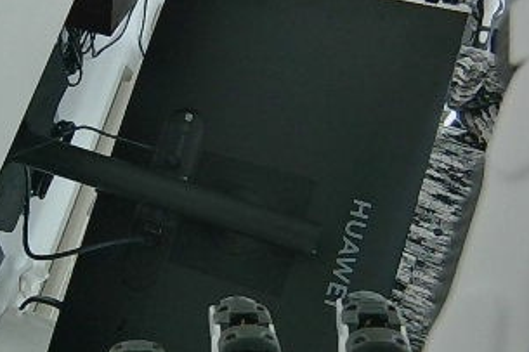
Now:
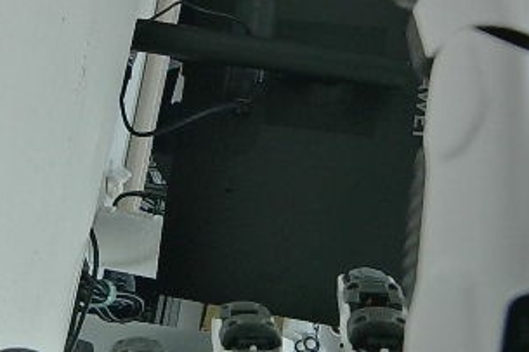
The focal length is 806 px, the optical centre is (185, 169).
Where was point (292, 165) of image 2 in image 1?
[191, 315]
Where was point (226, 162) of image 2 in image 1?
[124, 297]
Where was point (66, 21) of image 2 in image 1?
out of view
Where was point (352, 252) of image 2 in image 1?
out of view
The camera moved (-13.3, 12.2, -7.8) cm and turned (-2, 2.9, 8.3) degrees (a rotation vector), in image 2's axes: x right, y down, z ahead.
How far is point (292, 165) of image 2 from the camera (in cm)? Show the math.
Match in image 1: (191, 315)
Lens distortion: small
With the camera's turn undone = (191, 315) rotated by (2, -2.9, -8.3) degrees = (169, 287)
Disparity in x = 169 - 292 = -123 px
Pixels from centre = 169 - 185 = -16 px
Depth = (focal length * move right - pixels from centre * move ahead) / disparity = (806 * (-13.3) - (-16) * (-7.8)) / (-123) = (-10719.8 - 124.8) / (-123) = -10844.6 / (-123) = 88.2 cm
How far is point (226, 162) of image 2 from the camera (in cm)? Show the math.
Match in image 1: (124, 297)
Lens distortion: small
With the camera's turn undone = (124, 297) rotated by (2, -2.9, -8.3) degrees = (100, 279)
Disparity in x = 100 - 226 = -126 px
Pixels from centre = 100 - 185 = -85 px
Depth = (focal length * move right - pixels from centre * move ahead) / disparity = (806 * (-13.3) - (-85) * (-7.8)) / (-126) = (-10719.8 - 663) / (-126) = -11382.8 / (-126) = 90.3 cm
